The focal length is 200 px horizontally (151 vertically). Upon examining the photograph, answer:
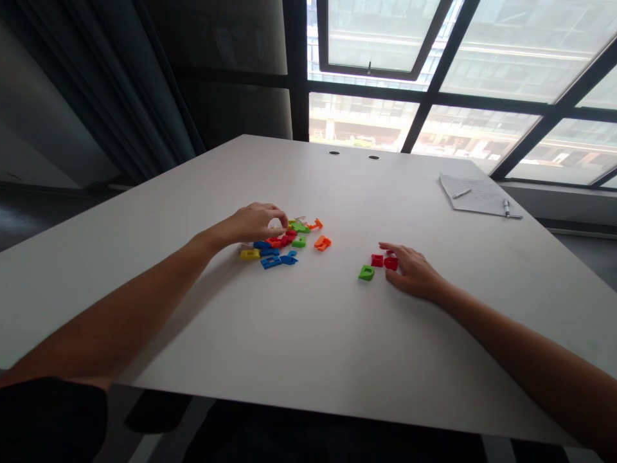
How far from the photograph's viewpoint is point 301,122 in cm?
146.6

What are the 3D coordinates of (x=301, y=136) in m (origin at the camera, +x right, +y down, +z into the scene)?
(-0.046, -0.950, 1.533)

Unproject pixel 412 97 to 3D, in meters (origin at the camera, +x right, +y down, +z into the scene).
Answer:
(0.636, -1.088, 1.149)

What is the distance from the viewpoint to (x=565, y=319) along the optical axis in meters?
0.318

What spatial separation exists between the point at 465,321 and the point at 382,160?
96.5cm

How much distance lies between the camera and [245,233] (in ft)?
1.155

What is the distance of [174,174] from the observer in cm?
73.7

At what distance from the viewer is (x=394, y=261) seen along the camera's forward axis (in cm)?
41.7

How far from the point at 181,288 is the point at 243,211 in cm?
18.1

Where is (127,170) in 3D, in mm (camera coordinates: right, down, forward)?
(-1487, -676, 1900)

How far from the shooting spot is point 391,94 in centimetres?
111.9

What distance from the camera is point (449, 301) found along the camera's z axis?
296 mm

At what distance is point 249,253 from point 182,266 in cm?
13.3

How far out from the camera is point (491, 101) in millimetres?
1085

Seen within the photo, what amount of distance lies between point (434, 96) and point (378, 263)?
151.3 cm

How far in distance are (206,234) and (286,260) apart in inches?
6.29

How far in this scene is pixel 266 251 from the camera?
440 millimetres
